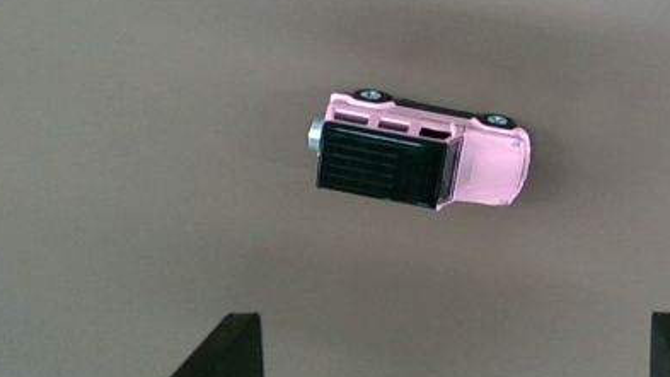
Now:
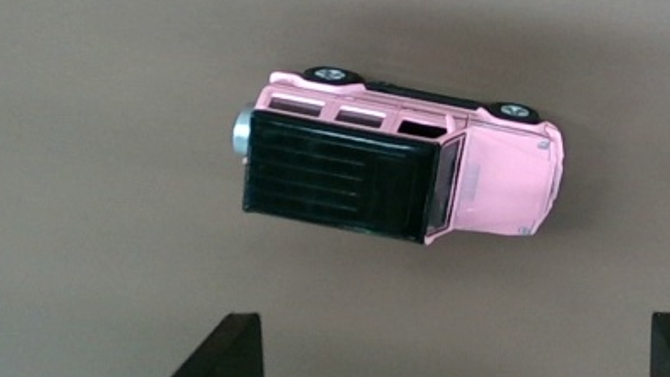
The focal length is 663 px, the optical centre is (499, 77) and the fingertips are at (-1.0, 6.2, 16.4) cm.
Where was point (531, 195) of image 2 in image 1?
[508, 177]
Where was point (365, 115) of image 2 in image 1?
[396, 123]
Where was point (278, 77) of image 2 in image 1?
[336, 97]
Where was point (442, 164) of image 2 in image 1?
[448, 157]
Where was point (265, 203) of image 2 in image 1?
[331, 182]
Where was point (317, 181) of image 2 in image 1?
[367, 167]
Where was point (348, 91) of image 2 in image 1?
[384, 107]
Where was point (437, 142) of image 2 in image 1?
[444, 142]
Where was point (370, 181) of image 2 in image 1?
[401, 168]
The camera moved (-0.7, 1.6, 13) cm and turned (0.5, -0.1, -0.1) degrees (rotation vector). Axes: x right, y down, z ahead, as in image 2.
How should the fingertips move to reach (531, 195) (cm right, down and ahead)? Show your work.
Same point in image 1: (508, 177)
Lens distortion: small
Without the rotation = (508, 177) rotated by (-0.5, 0.1, 0.1) degrees = (509, 183)
Parallax in x = 509 - 531 = -22 px
Pixels from centre = 509 - 499 = 10 px
Depth = (focal length × move right - pixels from centre × move ahead) / parallax = (663 × (-0.7) - 10 × 13) / (-22) = (-464.1 - 130) / (-22) = -594.1 / (-22) = 27.0 cm
Right of the camera = (x - centre x) × depth / focal length = (531 - 499) × 27.0 / 663 = 1.3 cm
Down from the camera = (y - centre y) × depth / focal length = (195 - 77) × 27.0 / 663 = 4.8 cm
Offset = (right, down, depth) - fingertips = (1.3, 4.8, 27.0) - (-1.0, 6.2, 16.4) = (2.3, -1.4, 10.6) cm
Between the fingers? no
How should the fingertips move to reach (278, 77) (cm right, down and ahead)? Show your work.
Same point in image 1: (336, 97)
Lens distortion: small
Without the rotation = (336, 97) rotated by (-0.5, 0.1, 0.1) degrees = (337, 102)
Parallax in x = 337 - 278 = 59 px
Pixels from centre = 337 - 499 = -162 px
Depth = (focal length × move right - pixels from centre × move ahead) / parallax = (663 × (-0.7) - (-162) × 13) / 59 = (-464.1 - (-2106)) / 59 = 1641.9 / 59 = 27.8 cm
Right of the camera = (x - centre x) × depth / focal length = (278 - 499) × 27.8 / 663 = -9.3 cm
Down from the camera = (y - centre y) × depth / focal length = (77 - 77) × 27.8 / 663 = 0.0 cm
Offset = (right, down, depth) - fingertips = (-9.3, 0.0, 27.8) - (-1.0, 6.2, 16.4) = (-8.3, -6.2, 11.4) cm
Between the fingers? no
